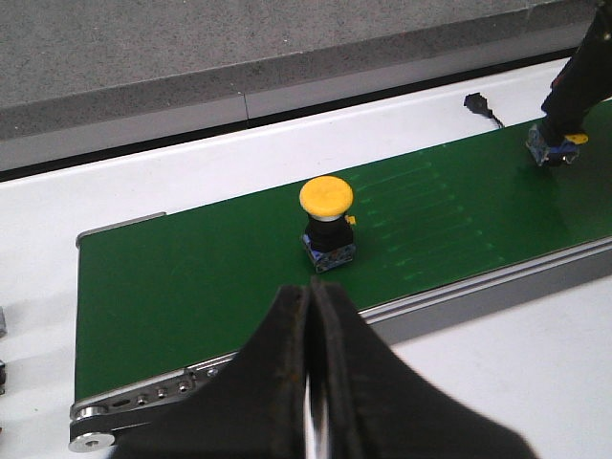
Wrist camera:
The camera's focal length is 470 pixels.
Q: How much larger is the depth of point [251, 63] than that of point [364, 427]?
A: Something like 18.7 inches.
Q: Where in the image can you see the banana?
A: I'd need a view that shows the banana, and this one doesn't.
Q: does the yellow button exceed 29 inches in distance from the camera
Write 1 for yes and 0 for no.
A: 0
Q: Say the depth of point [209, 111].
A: Depth: 22.8 inches.
